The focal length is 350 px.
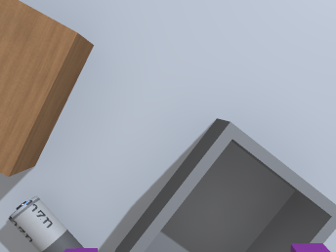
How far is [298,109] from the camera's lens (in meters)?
0.20

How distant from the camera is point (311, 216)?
0.16 metres

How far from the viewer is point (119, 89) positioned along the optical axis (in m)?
0.20

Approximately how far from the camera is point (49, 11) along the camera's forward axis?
0.20 metres

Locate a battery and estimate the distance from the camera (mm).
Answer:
[45, 232], 185 mm

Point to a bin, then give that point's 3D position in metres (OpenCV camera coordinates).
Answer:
[223,220], at (0.032, 0.055, 0.197)

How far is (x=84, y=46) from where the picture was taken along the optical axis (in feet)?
0.60

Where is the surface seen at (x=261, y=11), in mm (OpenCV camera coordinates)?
(51, -61, 194)

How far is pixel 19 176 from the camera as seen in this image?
20.2 cm

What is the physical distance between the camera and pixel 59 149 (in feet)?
0.66

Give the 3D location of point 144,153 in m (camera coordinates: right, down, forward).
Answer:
(-0.013, 0.016, 0.199)

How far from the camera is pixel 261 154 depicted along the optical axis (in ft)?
0.48

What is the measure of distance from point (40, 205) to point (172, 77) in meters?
0.10

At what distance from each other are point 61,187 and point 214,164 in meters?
0.09
